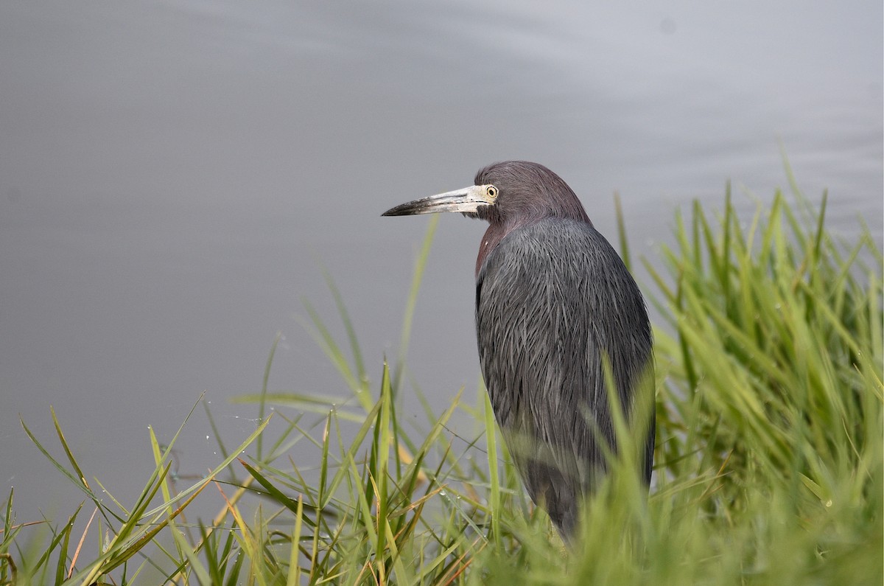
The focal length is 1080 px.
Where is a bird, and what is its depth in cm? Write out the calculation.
Location: (554, 333)
Opposite edges: (509, 163), (573, 540)
Apparent span = √((573 - 509)² + (540 - 163)²) = 382 px
Physical span ≈ 30.0 cm
Depth = focal length × physical span / apparent span = 1080 × 30.0 / 382 = 84.8 cm
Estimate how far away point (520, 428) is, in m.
0.862
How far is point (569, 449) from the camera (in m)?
0.824
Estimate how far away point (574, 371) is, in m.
0.820
